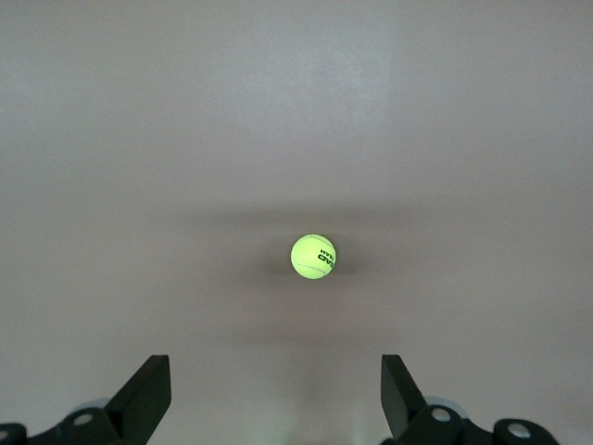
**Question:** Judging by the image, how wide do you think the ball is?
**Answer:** 2.5 inches

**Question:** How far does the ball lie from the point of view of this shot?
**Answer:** 18.7 inches

